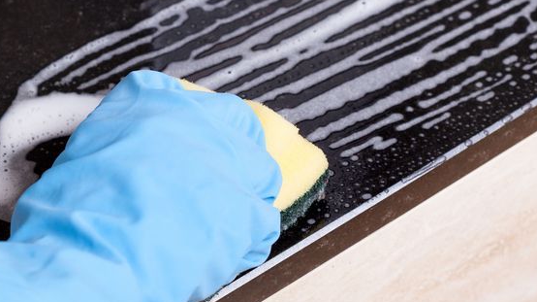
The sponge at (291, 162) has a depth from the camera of 28.0 inches.
